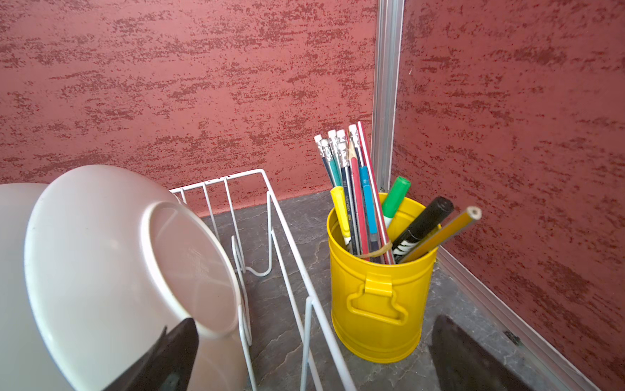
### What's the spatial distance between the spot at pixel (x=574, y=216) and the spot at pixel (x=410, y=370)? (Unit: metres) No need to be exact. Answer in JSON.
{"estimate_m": 0.20}

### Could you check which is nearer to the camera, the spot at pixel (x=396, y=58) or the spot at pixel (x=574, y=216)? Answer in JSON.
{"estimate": "spot at pixel (x=574, y=216)"}

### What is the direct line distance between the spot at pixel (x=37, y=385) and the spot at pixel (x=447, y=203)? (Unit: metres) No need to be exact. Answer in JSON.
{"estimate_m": 0.23}

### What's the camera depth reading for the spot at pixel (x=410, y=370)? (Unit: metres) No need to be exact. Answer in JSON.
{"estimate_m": 0.21}

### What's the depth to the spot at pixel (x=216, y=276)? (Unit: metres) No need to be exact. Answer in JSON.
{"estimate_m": 0.21}

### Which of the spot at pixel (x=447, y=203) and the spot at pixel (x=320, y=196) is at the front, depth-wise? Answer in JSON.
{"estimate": "spot at pixel (x=447, y=203)"}

